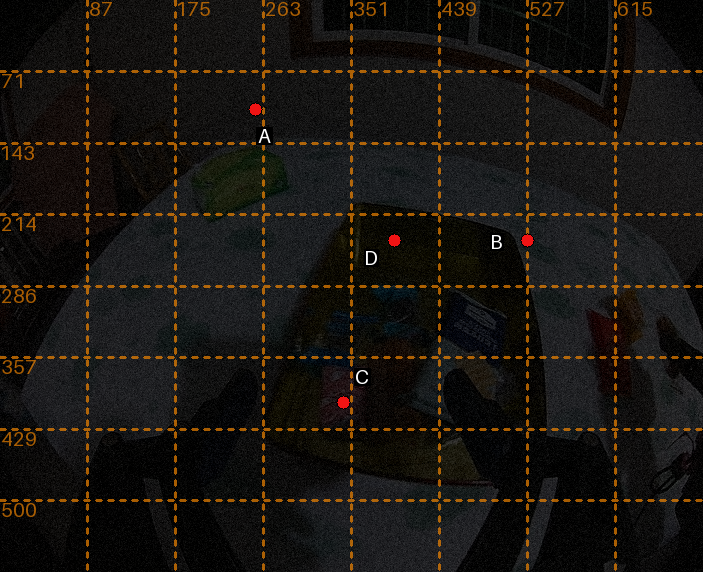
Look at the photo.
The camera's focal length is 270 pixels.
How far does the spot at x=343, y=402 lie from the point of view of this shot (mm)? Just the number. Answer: 167
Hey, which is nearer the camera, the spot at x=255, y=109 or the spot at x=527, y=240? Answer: spot at x=527, y=240
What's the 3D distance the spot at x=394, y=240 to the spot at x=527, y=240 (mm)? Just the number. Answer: 203
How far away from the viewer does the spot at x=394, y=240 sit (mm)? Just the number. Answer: 294
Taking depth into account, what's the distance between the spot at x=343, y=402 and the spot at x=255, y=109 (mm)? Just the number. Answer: 1423
